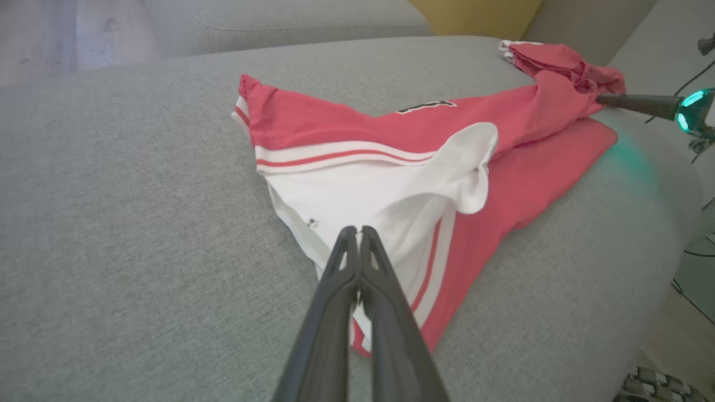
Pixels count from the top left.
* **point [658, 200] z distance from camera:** 30.3 centimeters
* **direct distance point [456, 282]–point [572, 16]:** 93.0 centimeters
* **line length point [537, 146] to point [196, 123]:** 30.8 centimeters
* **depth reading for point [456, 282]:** 16.5 centimeters
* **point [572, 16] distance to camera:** 69.0 centimeters
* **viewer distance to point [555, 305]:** 18.7 centimeters
